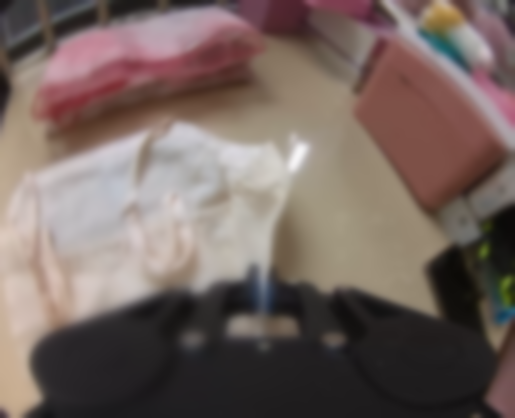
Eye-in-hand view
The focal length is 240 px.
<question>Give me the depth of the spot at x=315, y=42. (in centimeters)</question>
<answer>33.9 cm</answer>
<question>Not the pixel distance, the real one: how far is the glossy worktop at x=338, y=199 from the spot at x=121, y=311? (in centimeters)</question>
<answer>17.6 cm</answer>
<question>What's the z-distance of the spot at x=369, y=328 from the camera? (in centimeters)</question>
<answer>6.0 cm</answer>
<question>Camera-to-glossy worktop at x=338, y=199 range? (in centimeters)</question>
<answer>19.5 cm</answer>
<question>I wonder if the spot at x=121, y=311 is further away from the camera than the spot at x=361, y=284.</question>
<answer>No</answer>
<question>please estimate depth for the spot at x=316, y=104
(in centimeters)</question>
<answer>24.8 cm</answer>
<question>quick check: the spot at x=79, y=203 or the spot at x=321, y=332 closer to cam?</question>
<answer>The spot at x=321, y=332</answer>
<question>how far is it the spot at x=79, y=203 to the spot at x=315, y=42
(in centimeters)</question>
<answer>42.1 cm</answer>
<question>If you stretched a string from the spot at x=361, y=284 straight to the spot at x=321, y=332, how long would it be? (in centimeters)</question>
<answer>12.3 cm</answer>
